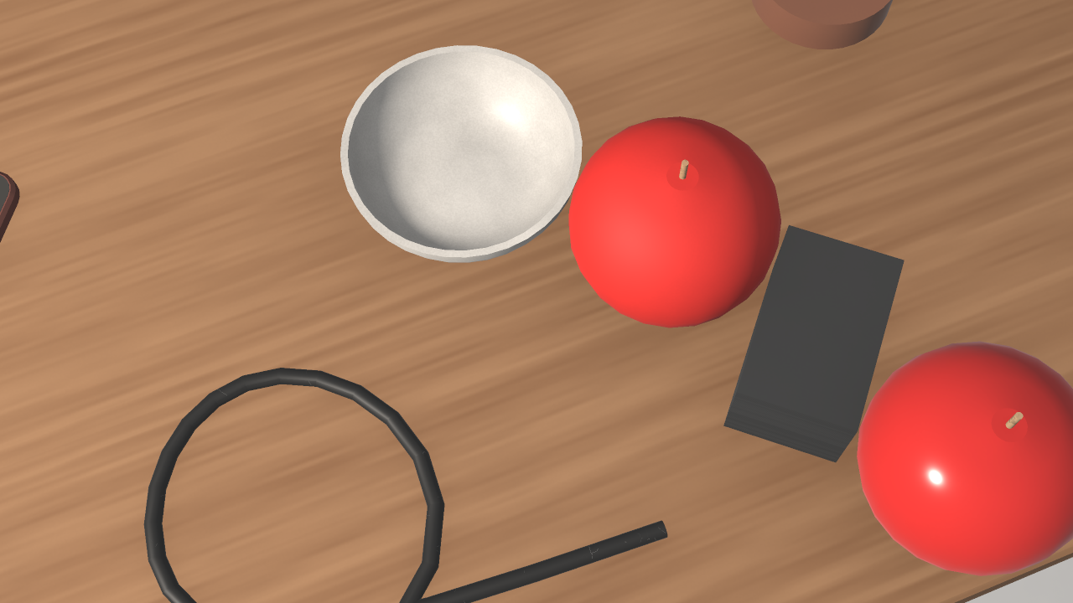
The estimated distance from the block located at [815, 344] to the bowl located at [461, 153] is 173 mm.
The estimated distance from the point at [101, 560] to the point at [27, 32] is 246 mm.
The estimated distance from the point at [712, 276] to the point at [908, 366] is 76 mm.
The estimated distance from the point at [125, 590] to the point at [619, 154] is 247 mm.
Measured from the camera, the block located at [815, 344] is 502 mm away.
